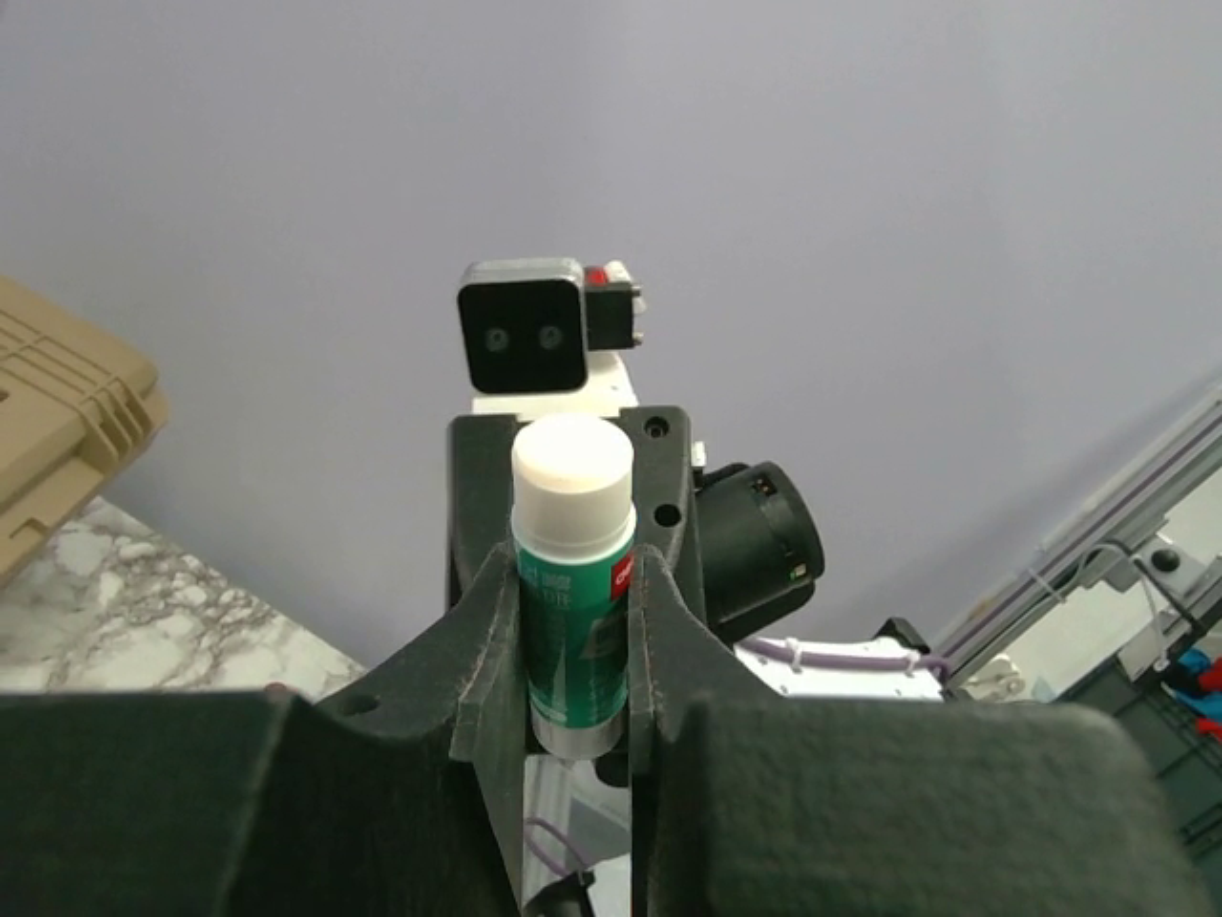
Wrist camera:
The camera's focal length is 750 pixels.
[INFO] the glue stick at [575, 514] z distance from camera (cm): 10.7
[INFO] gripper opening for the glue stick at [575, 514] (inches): 0.7
